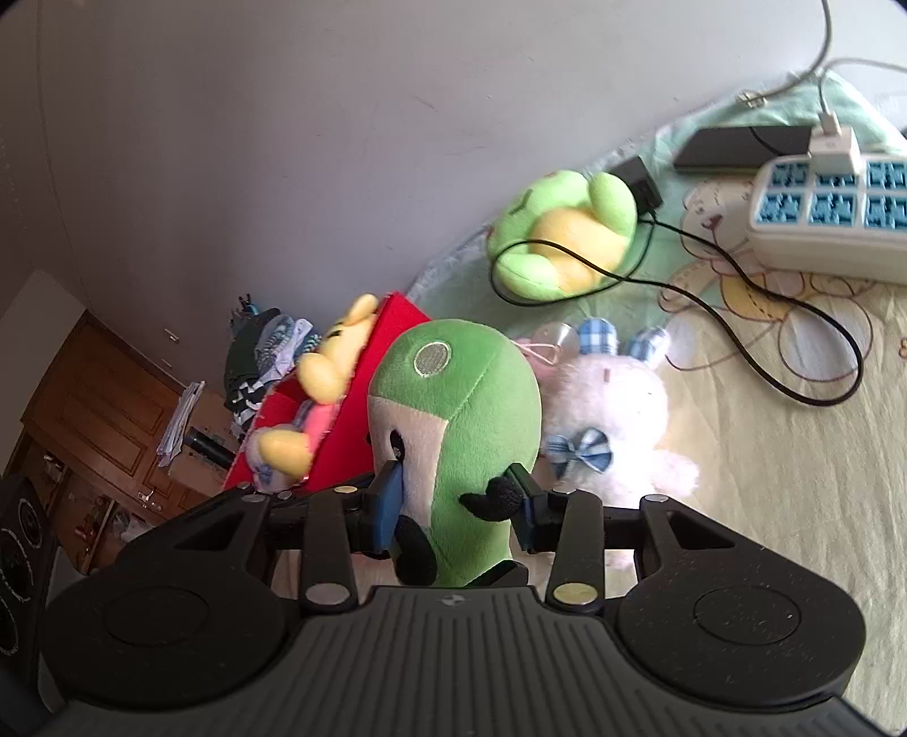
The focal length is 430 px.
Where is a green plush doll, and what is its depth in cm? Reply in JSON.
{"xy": [454, 405], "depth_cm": 13.3}
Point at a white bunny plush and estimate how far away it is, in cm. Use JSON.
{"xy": [602, 400], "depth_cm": 21.0}
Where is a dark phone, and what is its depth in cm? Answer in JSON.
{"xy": [741, 147], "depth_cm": 29.6}
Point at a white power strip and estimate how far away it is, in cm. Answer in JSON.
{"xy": [798, 216], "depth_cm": 18.9}
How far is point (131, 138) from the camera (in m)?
0.705
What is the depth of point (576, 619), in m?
0.051
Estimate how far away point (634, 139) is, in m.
0.466
